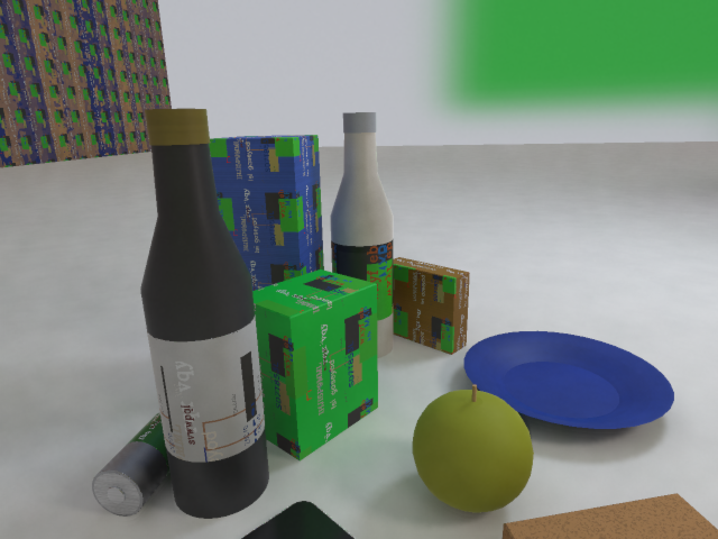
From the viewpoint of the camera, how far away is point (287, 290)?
35.0 cm

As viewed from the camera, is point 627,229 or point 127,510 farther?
point 627,229

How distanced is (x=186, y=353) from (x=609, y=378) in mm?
353

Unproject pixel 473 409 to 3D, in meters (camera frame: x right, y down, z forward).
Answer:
(0.066, 0.080, 0.275)

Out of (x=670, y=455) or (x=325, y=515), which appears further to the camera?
(x=670, y=455)

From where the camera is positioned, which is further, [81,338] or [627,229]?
[627,229]

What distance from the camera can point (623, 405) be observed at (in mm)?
377

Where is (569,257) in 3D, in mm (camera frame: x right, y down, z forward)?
(351, -20, 802)

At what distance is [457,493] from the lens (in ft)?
0.86

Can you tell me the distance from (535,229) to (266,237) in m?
0.76

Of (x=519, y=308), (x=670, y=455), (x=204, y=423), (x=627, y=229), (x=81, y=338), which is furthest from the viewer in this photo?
(x=627, y=229)

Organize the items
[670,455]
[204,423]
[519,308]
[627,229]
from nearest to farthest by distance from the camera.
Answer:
[204,423]
[670,455]
[519,308]
[627,229]

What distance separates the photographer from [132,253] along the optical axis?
891 millimetres

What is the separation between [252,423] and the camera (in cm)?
28.6

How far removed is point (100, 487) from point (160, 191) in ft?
0.59

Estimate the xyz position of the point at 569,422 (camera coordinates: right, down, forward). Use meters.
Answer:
(0.148, 0.108, 0.339)

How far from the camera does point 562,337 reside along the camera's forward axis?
0.47 metres

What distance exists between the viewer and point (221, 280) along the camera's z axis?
25.3 cm

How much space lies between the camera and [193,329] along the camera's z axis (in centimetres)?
25.0

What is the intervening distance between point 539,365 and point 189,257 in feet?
1.10

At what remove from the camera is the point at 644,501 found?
257 millimetres

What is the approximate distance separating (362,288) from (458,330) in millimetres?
165

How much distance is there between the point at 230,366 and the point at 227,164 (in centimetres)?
18.6
